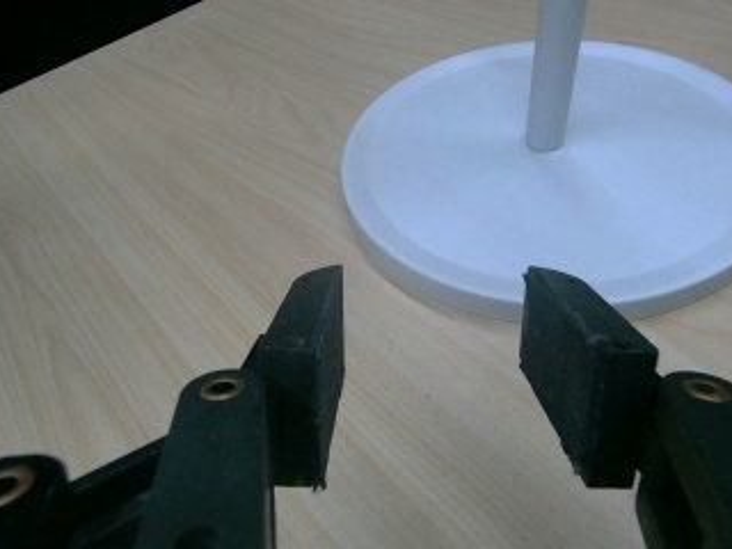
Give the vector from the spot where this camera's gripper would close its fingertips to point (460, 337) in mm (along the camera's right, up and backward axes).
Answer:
(22, -18, -81)

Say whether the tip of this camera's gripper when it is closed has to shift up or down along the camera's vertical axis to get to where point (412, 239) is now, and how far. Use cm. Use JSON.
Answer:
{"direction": "up", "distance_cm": 2.2}

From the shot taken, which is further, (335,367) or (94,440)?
(94,440)

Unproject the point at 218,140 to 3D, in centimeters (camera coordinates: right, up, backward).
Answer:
(-9.3, 8.5, -31.9)

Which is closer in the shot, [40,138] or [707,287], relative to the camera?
[707,287]

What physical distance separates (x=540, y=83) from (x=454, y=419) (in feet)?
0.494

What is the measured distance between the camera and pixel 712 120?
0.233 metres

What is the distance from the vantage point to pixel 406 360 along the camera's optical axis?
0.191m

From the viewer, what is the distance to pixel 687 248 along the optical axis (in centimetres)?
18.7

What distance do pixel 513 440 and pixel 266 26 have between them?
39.8 centimetres

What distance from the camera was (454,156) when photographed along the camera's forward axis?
0.819 ft

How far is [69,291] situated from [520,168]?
22.8 centimetres

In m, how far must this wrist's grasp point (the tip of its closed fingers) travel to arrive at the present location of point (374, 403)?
0.082

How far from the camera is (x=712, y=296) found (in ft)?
0.601

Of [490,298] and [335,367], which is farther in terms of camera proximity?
[490,298]

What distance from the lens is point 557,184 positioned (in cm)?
22.4

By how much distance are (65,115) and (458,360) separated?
35.8cm

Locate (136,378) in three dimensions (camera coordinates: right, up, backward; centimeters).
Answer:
(-9.4, -4.3, -21.0)

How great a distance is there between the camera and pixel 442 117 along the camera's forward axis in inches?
10.73

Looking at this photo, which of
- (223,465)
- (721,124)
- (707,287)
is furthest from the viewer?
(721,124)

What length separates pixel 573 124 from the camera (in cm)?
24.9

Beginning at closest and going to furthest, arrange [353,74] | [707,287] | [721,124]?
[707,287] → [721,124] → [353,74]

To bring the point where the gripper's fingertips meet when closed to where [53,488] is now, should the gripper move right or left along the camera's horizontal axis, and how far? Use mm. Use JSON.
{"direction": "left", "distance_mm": 50}

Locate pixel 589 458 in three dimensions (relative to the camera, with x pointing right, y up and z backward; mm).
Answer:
(34, -28, -73)

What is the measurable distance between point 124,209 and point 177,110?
103 mm

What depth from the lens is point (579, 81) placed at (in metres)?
0.273

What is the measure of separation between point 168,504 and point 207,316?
18.1 centimetres
